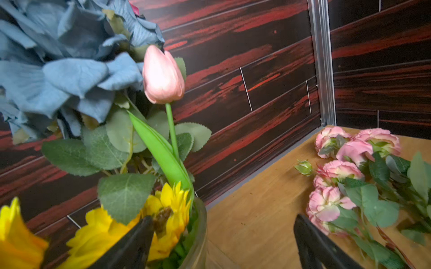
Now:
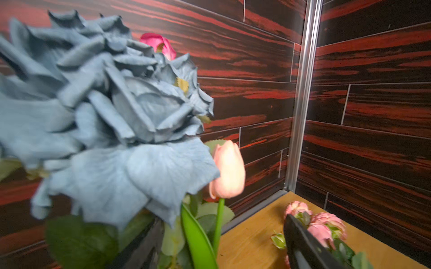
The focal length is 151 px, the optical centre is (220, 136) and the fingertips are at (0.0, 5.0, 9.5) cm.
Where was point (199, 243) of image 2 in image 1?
[152, 141]
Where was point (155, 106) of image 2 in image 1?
[45, 16]
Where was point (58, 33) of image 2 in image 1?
out of view
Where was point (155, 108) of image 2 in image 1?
[47, 19]
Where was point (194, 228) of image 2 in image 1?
[143, 129]
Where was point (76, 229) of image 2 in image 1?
[66, 146]
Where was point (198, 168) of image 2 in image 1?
[112, 70]
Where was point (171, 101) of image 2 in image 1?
[56, 7]
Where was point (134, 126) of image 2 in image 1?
[35, 39]
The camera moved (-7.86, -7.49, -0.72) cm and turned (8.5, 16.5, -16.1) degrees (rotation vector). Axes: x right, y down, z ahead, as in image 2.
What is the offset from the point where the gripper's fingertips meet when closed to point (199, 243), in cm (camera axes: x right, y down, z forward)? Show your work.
In image 1: (152, 141)
Lens distortion: small
With the camera's turn undone = (152, 141) rotated by (-8.5, -16.5, 16.1) degrees = (88, 137)
Disparity in x = 88 - 199 = -111 px
Pixels from centre = 88 - 220 = -132 px
Depth = (focal length * move right - pixels from centre * move ahead) / disparity = (151 * (-7.86) - (-132) * (-0.72)) / (-111) = (-1186.86 - 95.04) / (-111) = -1281.9 / (-111) = 11.5 cm
Right of the camera: about -1.6 cm
Down from the camera: about 7.7 cm
From the fingertips = (right, down, depth) - fingertips = (-1.6, 7.7, 11.5) - (0.0, 5.0, 9.5) = (-1.6, 2.7, 2.0) cm
Between the fingers? no
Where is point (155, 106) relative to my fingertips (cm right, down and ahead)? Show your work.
In image 1: (45, 16)
Lens distortion: small
With the camera's turn undone = (45, 16) rotated by (-8.5, -16.5, 16.1) degrees = (-2, -52)
Disparity in y = -52 - 106 = -158 px
Pixels from centre = -52 - 136 = -188 px
Depth = (focal length * move down - pixels from centre * move ahead) / disparity = (151 * (-7.49) - (-188) * (-0.72)) / (-158) = (-1130.99 - 135.36) / (-158) = -1266.35 / (-158) = 8.0 cm
Right of the camera = (x - centre x) * depth / focal length = (155 - 220) * 8.0 / 151 = -3.4 cm
Down from the camera = (y - centre y) * depth / focal length = (106 - 136) * 8.0 / 151 = -1.6 cm
From the fingertips = (right, down, depth) - fingertips = (-3.4, -1.6, 8.0) - (0.0, 5.0, 9.5) = (-3.4, -6.6, -1.5) cm
Between the fingers? no
